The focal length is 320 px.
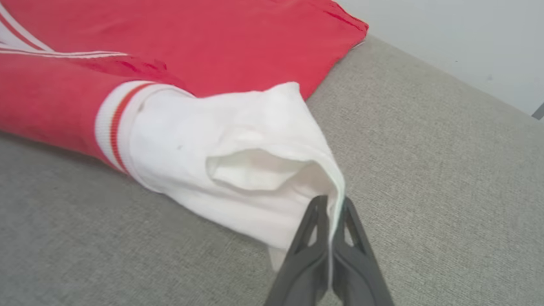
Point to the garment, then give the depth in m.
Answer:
[141, 15], 0.291 m

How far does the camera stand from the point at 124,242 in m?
0.183

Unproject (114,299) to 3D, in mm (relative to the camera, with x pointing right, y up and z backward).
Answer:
(-74, -70, -166)

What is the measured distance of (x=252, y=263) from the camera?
18.1 cm

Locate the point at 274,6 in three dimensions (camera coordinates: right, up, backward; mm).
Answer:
(4, 167, -367)

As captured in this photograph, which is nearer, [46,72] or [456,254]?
[46,72]

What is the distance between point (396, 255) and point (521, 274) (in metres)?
0.096

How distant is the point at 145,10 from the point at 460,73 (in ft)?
1.606

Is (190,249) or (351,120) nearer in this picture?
(190,249)

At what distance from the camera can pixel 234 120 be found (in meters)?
0.128

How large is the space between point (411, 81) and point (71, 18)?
31.2 cm

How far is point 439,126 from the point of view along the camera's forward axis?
0.281m

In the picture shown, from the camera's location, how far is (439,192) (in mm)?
229

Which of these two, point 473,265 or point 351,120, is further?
point 351,120

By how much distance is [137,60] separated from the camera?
0.249 m

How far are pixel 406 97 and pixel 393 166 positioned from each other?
3.94 inches

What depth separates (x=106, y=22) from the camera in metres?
0.276

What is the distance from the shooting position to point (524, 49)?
440 millimetres
